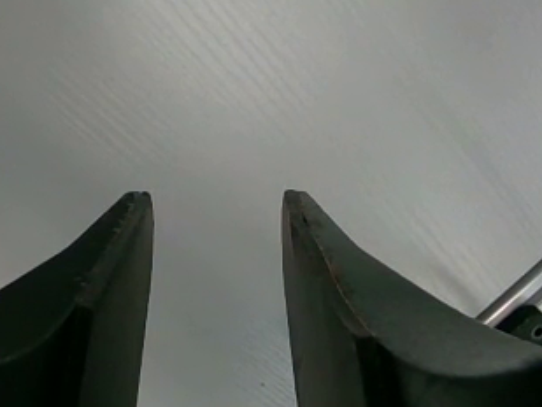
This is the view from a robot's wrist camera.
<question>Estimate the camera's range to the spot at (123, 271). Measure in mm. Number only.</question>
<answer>105</answer>
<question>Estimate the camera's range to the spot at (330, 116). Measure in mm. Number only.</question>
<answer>342</answer>
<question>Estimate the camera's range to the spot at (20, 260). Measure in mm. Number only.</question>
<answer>328</answer>
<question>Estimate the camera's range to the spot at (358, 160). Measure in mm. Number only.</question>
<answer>358</answer>
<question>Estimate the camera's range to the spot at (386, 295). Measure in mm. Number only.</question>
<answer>93</answer>
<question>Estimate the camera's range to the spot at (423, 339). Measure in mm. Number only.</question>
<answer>76</answer>
